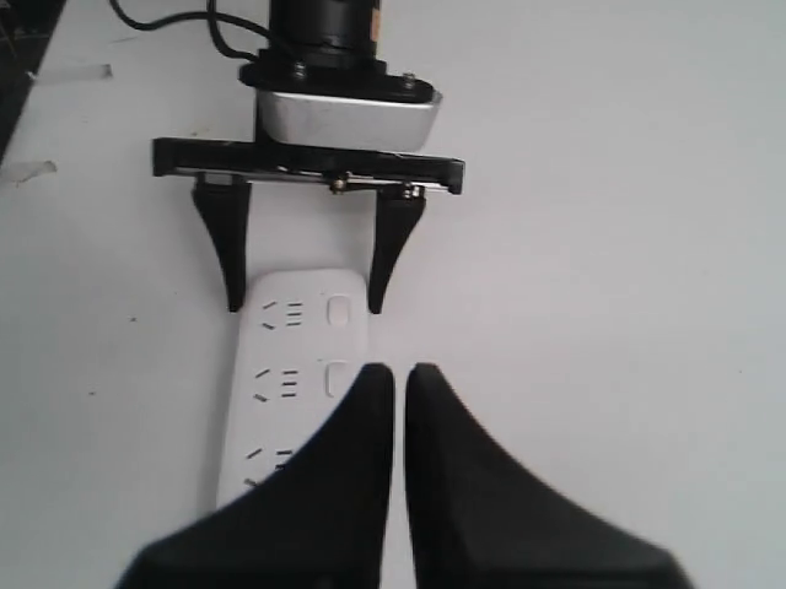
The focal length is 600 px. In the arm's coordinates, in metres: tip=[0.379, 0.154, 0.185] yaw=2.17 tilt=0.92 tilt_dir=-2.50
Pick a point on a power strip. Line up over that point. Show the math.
Power strip: pixel (303, 319)
Where the gripper would land: (404, 566)
Gap right in the picture ≈ -0.057 m
Gap up in the picture ≈ 0.121 m
Picture right, in the arm's axes = (cos(yaw), sin(yaw)) = (cos(2.17), sin(2.17)) = (-0.564, 0.826)
Picture up, in the arm's axes = (-sin(yaw), cos(yaw)) = (-0.826, -0.564)
Move = gap right × picture right + gap up × picture up = -0.057 × (-0.564, 0.826) + 0.121 × (-0.826, -0.564) = (-0.068, -0.115) m
New position = tip + move = (0.379, 0.154) + (-0.068, -0.115) = (0.311, 0.039) m
Length of the move = √((-0.068)² + (-0.115)²) = 0.134 m
Lined up to begin with (within 0.02 m)? 0.134 ≥ 0.02, so no
